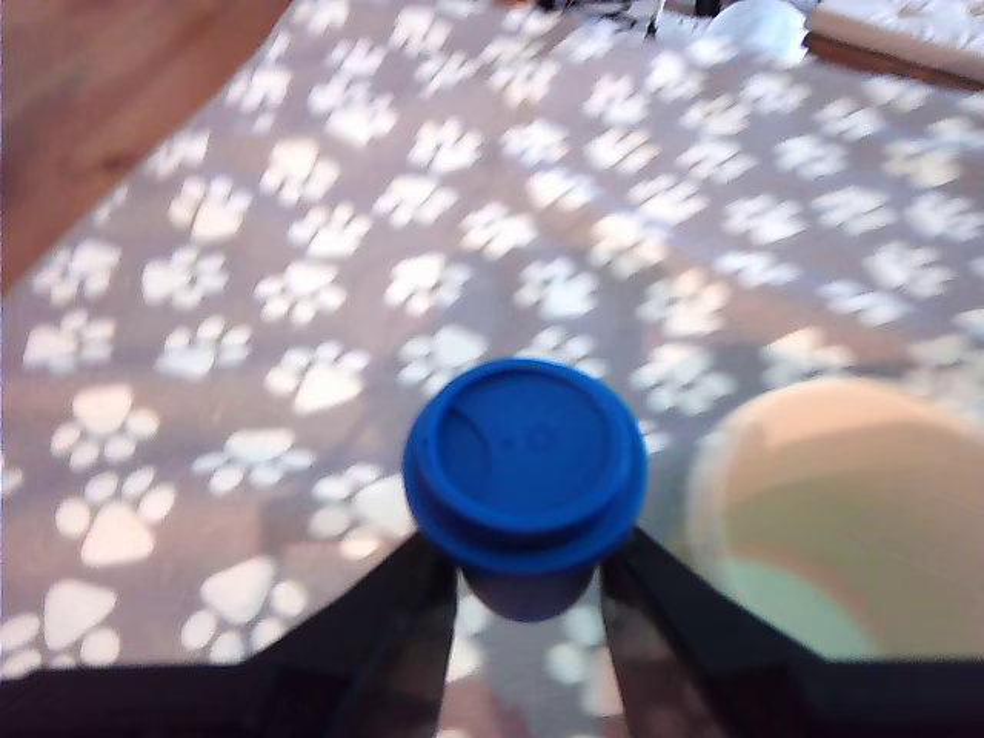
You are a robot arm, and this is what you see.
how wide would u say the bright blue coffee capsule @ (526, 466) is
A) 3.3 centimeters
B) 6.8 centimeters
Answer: A)
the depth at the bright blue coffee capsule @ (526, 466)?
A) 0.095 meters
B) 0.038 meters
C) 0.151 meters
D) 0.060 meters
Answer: A)
